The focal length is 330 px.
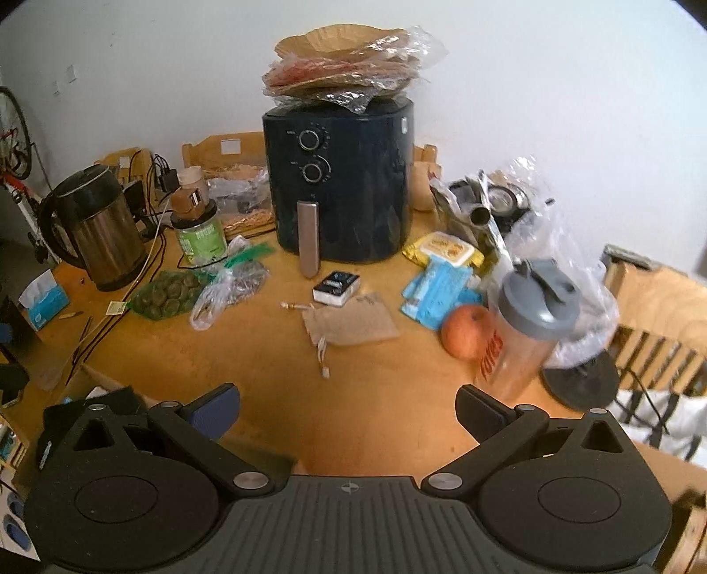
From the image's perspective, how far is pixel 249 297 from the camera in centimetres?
54.1

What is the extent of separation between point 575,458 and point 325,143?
0.467 m

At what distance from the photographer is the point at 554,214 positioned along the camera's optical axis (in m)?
0.415

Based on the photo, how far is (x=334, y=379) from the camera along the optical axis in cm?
42.3

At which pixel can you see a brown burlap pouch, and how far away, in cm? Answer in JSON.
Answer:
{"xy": [353, 325], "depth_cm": 47.1}

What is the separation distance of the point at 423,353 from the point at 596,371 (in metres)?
0.267

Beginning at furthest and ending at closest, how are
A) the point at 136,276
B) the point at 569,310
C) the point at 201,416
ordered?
the point at 136,276
the point at 569,310
the point at 201,416

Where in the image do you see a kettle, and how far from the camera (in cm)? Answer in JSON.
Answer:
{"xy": [101, 234], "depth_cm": 50.8}

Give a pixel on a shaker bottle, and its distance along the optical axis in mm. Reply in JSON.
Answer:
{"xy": [526, 336], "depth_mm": 282}

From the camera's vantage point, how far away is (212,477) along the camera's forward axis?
6.1 centimetres

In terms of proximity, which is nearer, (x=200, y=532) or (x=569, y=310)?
(x=200, y=532)

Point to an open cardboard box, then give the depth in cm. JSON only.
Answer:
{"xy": [94, 375], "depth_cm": 24.4}

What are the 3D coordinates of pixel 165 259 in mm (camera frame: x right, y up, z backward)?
(-404, 103, -644)

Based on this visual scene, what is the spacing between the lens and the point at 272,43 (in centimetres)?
64.1

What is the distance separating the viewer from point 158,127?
898 millimetres

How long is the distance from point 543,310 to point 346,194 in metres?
0.334

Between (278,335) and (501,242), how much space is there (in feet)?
1.218

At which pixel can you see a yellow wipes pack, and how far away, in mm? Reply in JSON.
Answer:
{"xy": [446, 252], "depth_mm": 544}

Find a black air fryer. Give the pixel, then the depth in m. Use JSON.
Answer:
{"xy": [340, 186], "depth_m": 0.475}

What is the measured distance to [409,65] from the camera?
371mm

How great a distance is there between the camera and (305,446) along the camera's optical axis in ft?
1.172

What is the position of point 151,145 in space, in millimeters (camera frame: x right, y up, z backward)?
(-727, 591, -958)

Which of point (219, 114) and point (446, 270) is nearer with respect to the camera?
point (446, 270)
